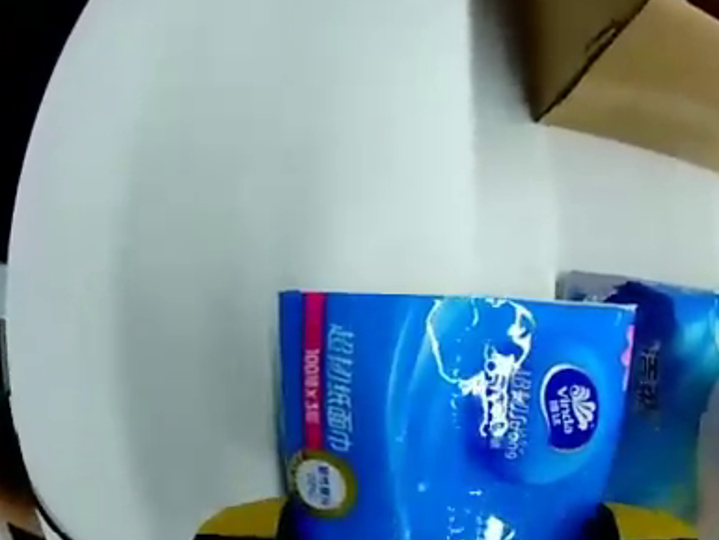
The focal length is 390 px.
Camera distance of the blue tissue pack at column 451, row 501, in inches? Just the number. 3.2
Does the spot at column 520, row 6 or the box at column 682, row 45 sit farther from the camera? spot at column 520, row 6
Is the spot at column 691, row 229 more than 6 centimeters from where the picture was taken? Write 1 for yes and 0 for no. 1
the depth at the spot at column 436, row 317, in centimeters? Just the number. 8.9
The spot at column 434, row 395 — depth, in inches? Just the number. 3.4
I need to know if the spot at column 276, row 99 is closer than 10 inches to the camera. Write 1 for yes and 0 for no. 1
